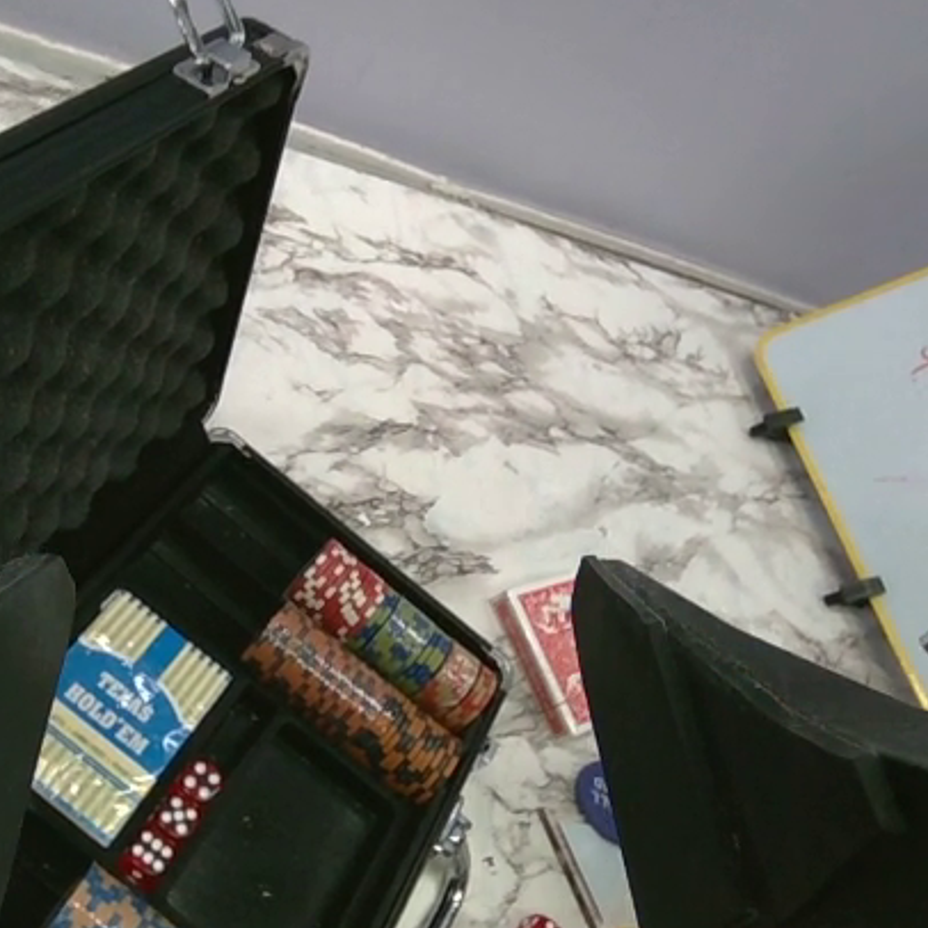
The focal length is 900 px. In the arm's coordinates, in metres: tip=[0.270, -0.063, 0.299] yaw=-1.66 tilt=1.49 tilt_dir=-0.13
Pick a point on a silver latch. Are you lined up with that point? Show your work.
Silver latch: pixel (218, 65)
Where the gripper would land if lowered straight down: (28, 873)
Gap right in the picture ≈ -0.023 m (as if seen from straight overhead; perspective puts the point's pixel right of the landing spot)
Gap up in the picture ≈ 0.189 m
Picture right, in the arm's axes = (cos(yaw), sin(yaw)) = (cos(-1.66), sin(-1.66)) = (-0.089, -0.996)
Picture up, in the arm's axes = (-sin(yaw), cos(yaw)) = (0.996, -0.089)
Move = gap right × picture right + gap up × picture up = -0.023 × (-0.089, -0.996) + 0.189 × (0.996, -0.089) = (0.190, 0.006) m
Goal = tip + move = (0.270, -0.063) + (0.190, 0.006) = (0.460, -0.057) m
Distance to move = √(0.190² + 0.006²) = 0.190 m
Lined up (within 0.02 m)? 0.190 ≥ 0.02, so no
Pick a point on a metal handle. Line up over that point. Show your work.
Metal handle: pixel (451, 849)
Where the gripper would land if lowered straight down: (28, 873)
Gap right in the picture ≈ 0.184 m
Gap up in the picture ≈ 0.021 m
Picture right, in the arm's axes = (cos(yaw), sin(yaw)) = (cos(-1.66), sin(-1.66)) = (-0.089, -0.996)
Picture up, in the arm's axes = (-sin(yaw), cos(yaw)) = (0.996, -0.089)
Move = gap right × picture right + gap up × picture up = 0.184 × (-0.089, -0.996) + 0.021 × (0.996, -0.089) = (0.005, -0.185) m
Goal = tip + move = (0.270, -0.063) + (0.005, -0.185) = (0.275, -0.248) m
Distance to move = √(0.005² + (-0.185)²) = 0.185 m
Already lined up (within 0.02 m)? 0.185 ≥ 0.02, so no
